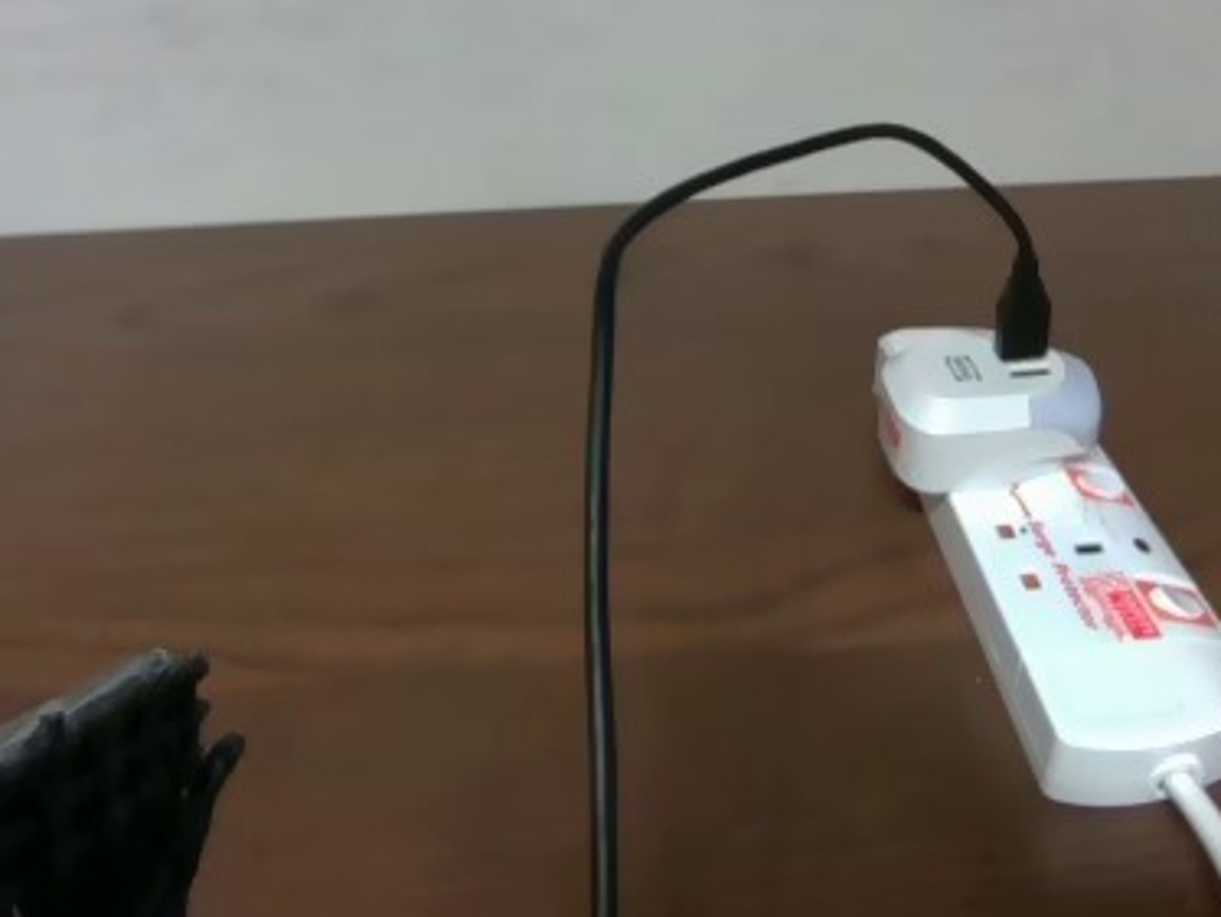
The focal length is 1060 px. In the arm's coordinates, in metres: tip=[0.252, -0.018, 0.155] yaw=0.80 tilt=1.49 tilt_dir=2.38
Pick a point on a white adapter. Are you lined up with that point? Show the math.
White adapter: pixel (977, 403)
Spot straight below the gripper: below the picture
Error right in the picture ≈ 0.082 m
Error up in the picture ≈ 0.224 m
Picture right, in the arm's axes = (cos(yaw), sin(yaw)) = (cos(0.80), sin(0.80)) = (0.697, 0.717)
Picture up, in the arm's axes = (-sin(yaw), cos(yaw)) = (-0.717, 0.697)
Move = error right × picture right + error up × picture up = 0.082 × (0.697, 0.717) + 0.224 × (-0.717, 0.697) = (-0.103, 0.215) m
New position = tip + move = (0.252, -0.018) + (-0.103, 0.215) = (0.149, 0.197) m
Length of the move = √((-0.103)² + 0.215²) = 0.238 m
Lined up (within 0.02 m)? 0.238 ≥ 0.02, so no
